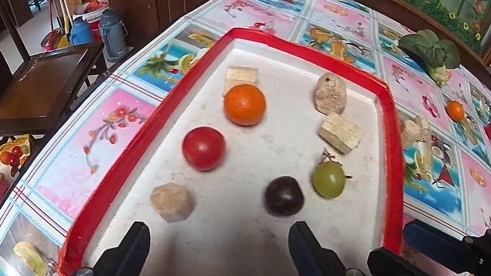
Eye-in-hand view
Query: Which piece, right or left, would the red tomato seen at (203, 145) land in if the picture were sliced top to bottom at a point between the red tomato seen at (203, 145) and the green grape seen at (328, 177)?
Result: left
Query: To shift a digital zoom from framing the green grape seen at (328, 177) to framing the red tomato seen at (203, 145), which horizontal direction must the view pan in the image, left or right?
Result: left
